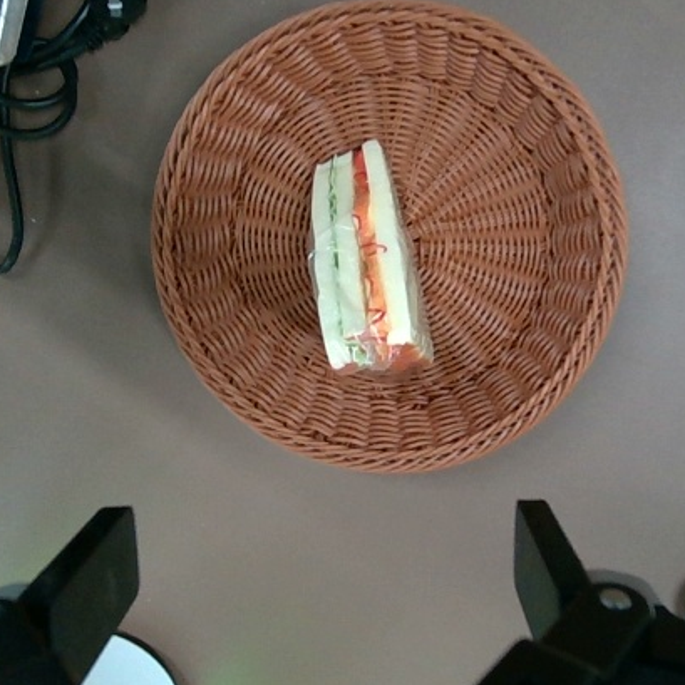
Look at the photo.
Would shoving the basket at 540,221 leftward bring it closer to the middle of the picture?
Yes
To centre the basket at 540,221 in the next shot, should the wrist yaw left or right?
Right
